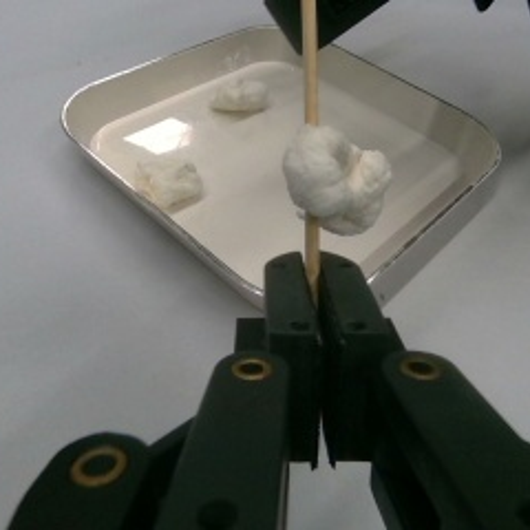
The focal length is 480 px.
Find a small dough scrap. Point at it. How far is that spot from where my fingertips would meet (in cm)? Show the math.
Where the fingertips would meet: at (299, 297), depth ≈ 11.4 cm
Small dough scrap: at (239, 96), depth ≈ 22.7 cm
Ahead = object depth - fingertip depth = 22.7 - 11.4 = 11.3 cm
Right of the fingertips ≈ -1.9 cm
Down from the fingertips ≈ -8.8 cm
Total distance = √(ahead² + right² + down²) = √(11.3² + (-1.9)² + (-8.8)²) = 14.4 cm
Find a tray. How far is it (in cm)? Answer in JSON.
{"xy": [140, 115], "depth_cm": 22.7}
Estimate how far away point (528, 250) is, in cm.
19.7
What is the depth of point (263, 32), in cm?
26.2
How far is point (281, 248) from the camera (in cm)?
18.2
